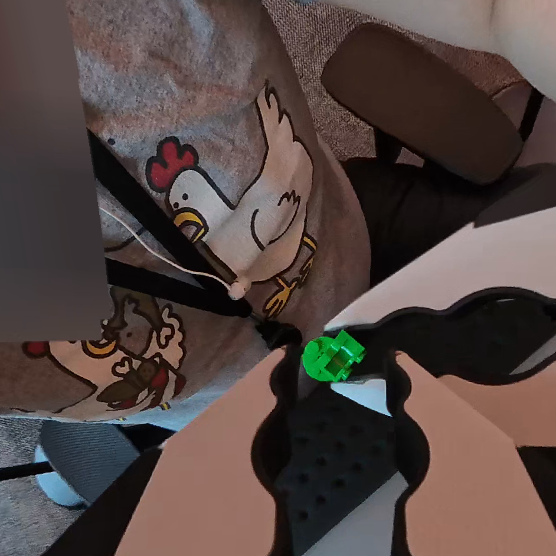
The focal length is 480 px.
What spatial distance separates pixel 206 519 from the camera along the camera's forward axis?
0.074m

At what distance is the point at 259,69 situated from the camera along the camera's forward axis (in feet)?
1.107

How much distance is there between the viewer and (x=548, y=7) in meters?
0.265

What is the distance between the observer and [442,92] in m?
0.547

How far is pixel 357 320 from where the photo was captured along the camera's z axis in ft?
0.516

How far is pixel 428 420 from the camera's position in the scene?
93mm

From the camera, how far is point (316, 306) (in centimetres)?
43.7

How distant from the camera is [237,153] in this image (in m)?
0.338

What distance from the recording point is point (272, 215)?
375mm
